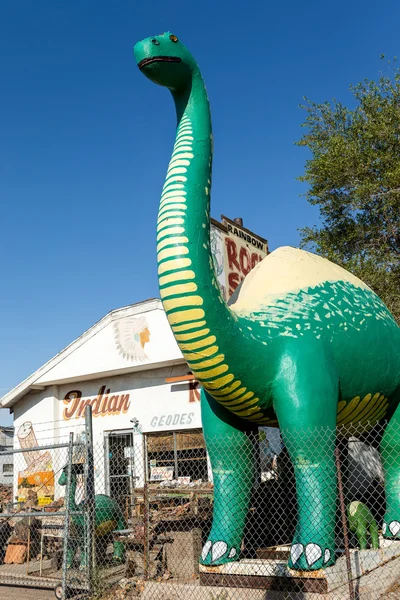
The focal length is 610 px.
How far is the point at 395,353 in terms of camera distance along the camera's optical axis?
636 cm

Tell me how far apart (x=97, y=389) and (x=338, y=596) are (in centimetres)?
1178

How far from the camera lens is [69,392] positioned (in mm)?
16422

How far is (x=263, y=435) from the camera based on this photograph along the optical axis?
37.6 feet

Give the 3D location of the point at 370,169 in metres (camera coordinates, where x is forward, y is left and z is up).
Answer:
(15.02, -4.19, 3.21)

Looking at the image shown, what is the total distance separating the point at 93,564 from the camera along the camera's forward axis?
251 inches

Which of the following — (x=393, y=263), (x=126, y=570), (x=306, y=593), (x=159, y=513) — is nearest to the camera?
(x=306, y=593)

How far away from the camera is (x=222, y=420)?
5695 millimetres

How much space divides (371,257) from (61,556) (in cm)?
977

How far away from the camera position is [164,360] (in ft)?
45.9

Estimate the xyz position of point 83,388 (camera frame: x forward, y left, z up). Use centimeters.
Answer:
(1616, 308, -234)

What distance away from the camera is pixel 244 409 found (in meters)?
5.33

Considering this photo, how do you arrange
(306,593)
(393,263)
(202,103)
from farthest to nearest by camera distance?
(393,263)
(202,103)
(306,593)

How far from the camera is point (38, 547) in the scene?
34.5 ft

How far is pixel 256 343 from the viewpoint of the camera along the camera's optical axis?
517 centimetres

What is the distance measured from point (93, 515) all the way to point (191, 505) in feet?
8.55

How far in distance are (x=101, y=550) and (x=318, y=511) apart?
16.8 feet

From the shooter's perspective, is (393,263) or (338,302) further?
(393,263)

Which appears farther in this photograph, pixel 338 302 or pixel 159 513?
pixel 159 513

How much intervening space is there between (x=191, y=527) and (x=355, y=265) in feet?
29.0

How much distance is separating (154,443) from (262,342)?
10.4 meters

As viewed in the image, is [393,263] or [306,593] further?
[393,263]

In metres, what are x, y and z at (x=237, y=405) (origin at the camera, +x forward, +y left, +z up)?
(5.29, -0.32, -0.91)
